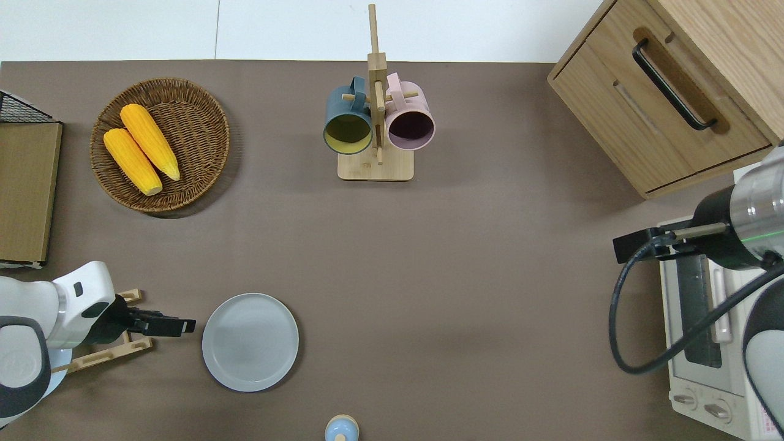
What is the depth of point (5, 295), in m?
0.49
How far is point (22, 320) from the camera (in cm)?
48.5
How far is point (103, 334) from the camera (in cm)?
60.0
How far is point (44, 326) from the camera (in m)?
0.52
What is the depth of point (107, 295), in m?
0.55
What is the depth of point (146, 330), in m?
0.62
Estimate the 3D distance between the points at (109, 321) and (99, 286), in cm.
7.6
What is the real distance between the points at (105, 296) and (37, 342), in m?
0.09
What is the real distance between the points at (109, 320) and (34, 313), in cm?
9.8
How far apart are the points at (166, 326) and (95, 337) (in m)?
0.09
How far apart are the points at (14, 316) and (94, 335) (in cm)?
11.7
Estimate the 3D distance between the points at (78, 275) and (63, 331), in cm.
7.3
